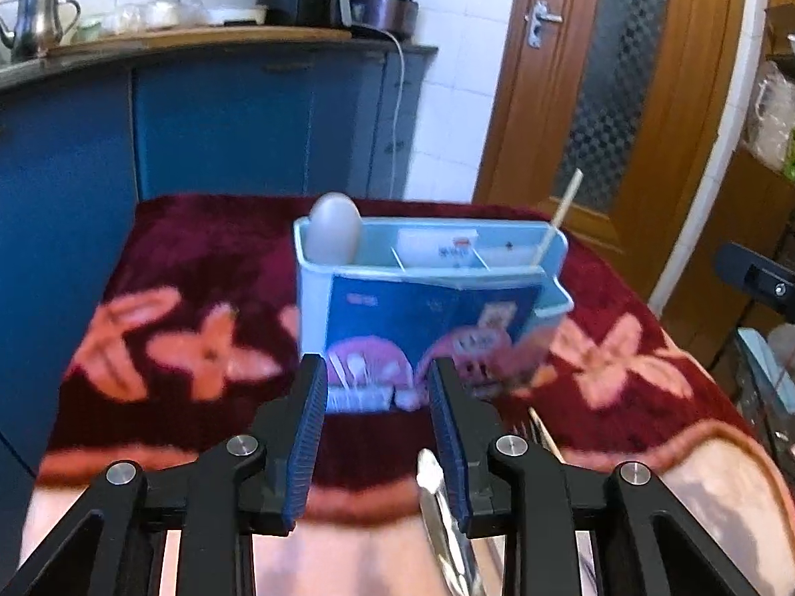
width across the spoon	3 cm
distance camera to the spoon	20 cm
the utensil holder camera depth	21 cm
